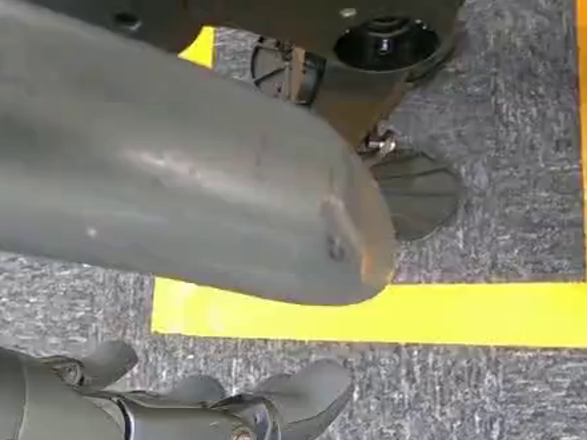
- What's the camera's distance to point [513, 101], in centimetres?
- 64.6 centimetres
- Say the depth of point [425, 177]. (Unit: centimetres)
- 64.6 centimetres
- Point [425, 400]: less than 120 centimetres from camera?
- yep
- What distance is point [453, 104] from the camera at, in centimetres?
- 66.2 centimetres
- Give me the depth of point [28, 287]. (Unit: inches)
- 29.7 inches
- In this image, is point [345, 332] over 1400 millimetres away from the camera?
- nope
